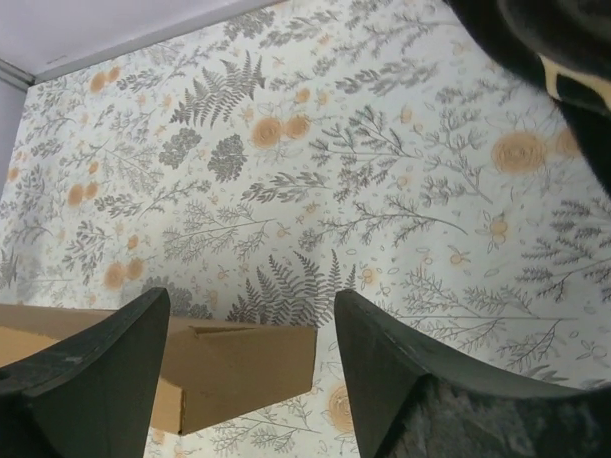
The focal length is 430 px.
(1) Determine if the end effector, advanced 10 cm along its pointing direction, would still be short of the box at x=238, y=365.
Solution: No.
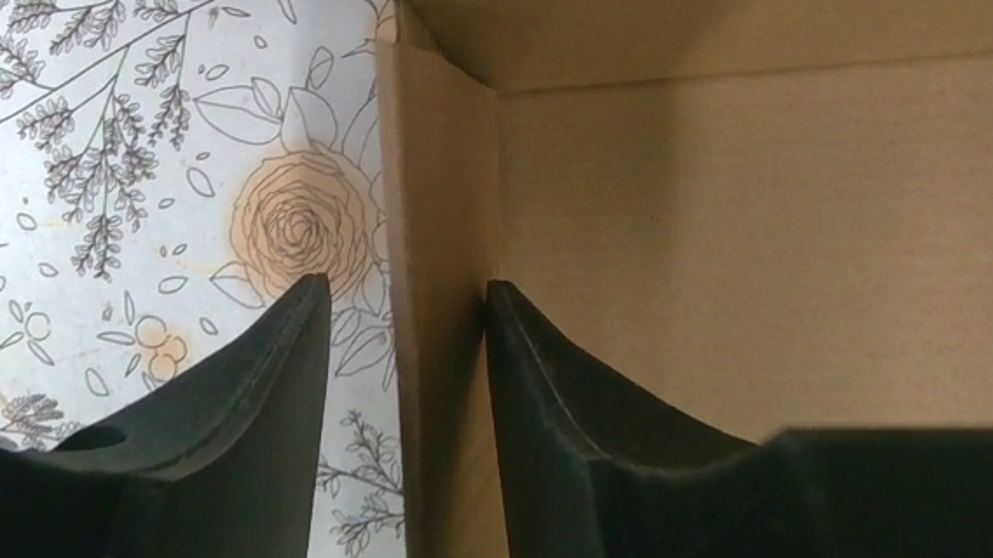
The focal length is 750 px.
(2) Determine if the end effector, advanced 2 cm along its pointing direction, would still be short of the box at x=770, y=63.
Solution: Yes.
